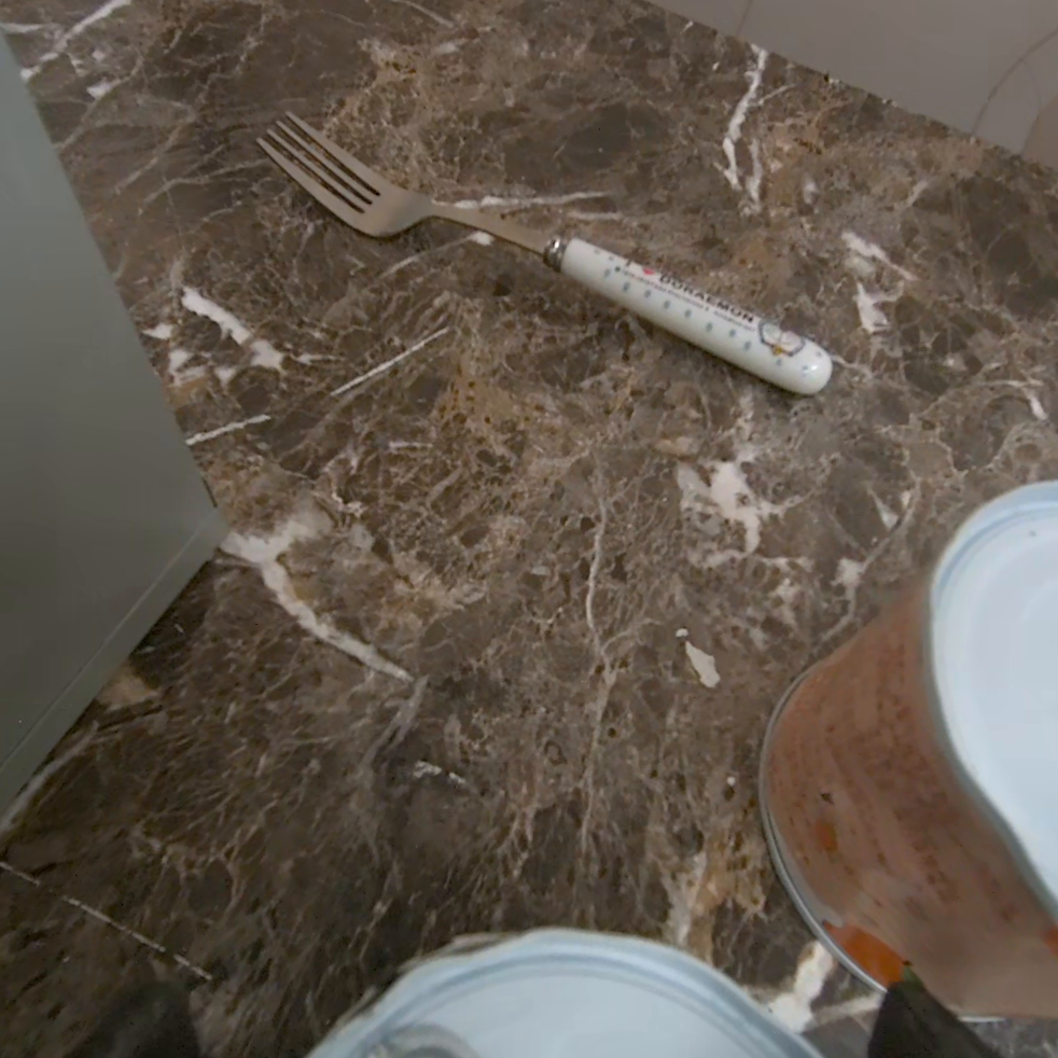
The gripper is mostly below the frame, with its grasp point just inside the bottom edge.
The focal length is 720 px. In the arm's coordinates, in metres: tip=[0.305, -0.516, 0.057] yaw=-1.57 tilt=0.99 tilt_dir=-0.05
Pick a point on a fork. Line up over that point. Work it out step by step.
Fork: at (342, 183)
Spot straight below the gripper: (525, 1027)
Offset right in the image ≈ -0.053 m
Offset up in the image ≈ 0.218 m
Image right, in the arm's axes = (cos(yaw), sin(yaw)) = (cos(-1.57), sin(-1.57)) = (0.001, -1.000)
Image up, in the arm's axes = (-sin(yaw), cos(yaw)) = (1.000, 0.001)
Move = offset right × image right + offset up × image up = -0.053 × (0.001, -1.000) + 0.218 × (1.000, 0.001) = (0.218, 0.053) m
Goal = tip + move = (0.305, -0.516) + (0.218, 0.053) = (0.523, -0.463) m
Length of the move = √(0.218² + 0.053²) = 0.224 m
Lined up to begin with (within 0.02 m)? 0.224 ≥ 0.02, so no
